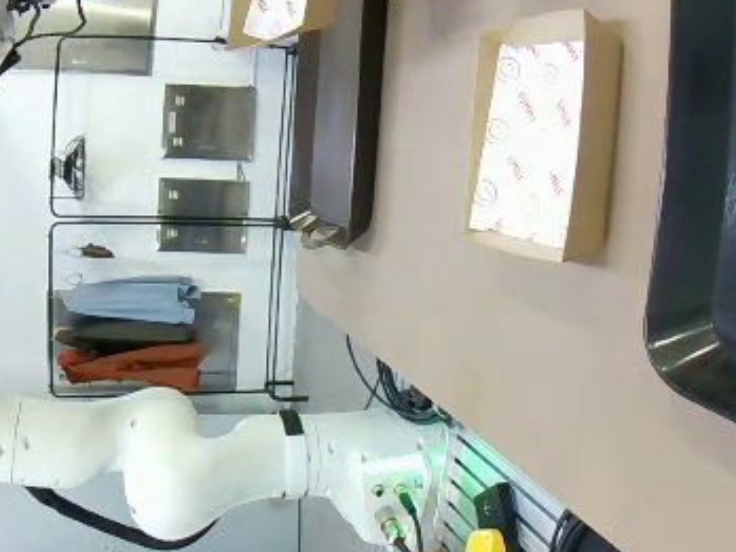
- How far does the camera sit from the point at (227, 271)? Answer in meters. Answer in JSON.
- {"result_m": 4.28}
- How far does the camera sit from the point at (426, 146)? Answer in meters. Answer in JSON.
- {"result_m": 0.67}
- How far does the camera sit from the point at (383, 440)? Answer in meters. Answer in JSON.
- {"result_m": 0.96}
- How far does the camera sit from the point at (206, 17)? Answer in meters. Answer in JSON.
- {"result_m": 4.12}
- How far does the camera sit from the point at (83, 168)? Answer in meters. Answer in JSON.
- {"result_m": 4.01}
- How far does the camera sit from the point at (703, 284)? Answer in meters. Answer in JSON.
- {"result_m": 0.33}
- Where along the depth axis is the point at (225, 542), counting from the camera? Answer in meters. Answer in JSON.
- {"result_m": 4.33}
